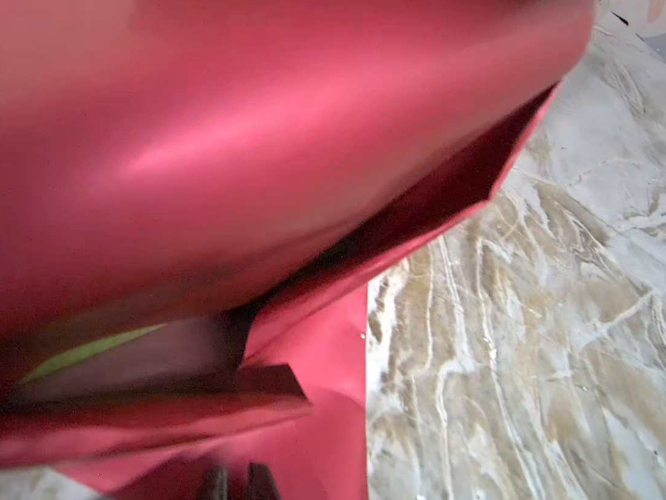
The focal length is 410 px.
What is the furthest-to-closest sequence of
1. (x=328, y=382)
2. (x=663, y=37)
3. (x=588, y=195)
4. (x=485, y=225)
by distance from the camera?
(x=663, y=37), (x=588, y=195), (x=485, y=225), (x=328, y=382)

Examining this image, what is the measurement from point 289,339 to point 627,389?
0.150 m

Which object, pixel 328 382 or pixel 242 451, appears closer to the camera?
pixel 242 451

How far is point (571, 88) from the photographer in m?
0.343

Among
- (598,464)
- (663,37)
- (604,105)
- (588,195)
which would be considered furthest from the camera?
(663,37)

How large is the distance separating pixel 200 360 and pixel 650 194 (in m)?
0.306

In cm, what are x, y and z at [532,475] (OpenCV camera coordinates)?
(6.1, 6.8, 14.8)

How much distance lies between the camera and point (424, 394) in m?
0.141

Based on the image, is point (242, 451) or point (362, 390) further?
point (362, 390)

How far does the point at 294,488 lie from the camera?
0.331 ft

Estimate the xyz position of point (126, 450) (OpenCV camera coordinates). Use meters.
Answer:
(-0.048, 0.044, 0.085)

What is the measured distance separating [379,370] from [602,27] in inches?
18.03

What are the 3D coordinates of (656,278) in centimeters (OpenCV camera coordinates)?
(15.8, 1.4, 25.3)

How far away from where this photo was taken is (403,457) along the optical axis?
4.94 inches

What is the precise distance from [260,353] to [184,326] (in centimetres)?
2.2

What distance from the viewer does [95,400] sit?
87mm

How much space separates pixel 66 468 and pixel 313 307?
69 millimetres

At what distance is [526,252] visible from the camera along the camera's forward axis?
209 millimetres

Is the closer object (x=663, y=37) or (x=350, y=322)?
(x=350, y=322)

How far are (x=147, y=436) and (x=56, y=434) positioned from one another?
20mm

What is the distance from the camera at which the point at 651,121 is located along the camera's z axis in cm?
37.9

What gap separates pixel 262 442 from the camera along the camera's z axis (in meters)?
0.103

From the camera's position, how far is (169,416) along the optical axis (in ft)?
0.295
